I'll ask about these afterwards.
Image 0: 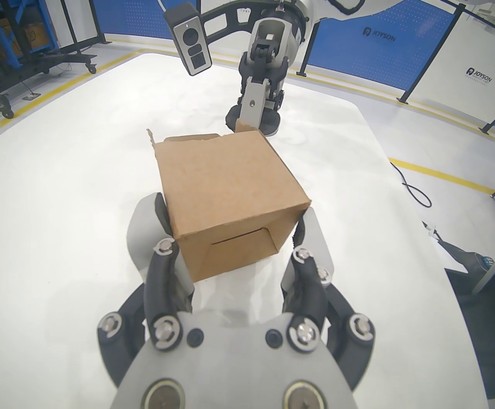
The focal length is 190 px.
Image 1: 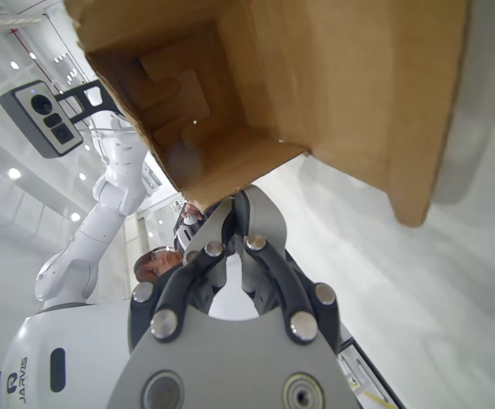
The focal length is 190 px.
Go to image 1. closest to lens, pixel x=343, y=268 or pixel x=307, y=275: pixel x=343, y=268
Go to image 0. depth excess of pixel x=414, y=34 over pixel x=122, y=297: 176cm
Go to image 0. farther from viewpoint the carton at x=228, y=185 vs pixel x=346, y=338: the carton at x=228, y=185
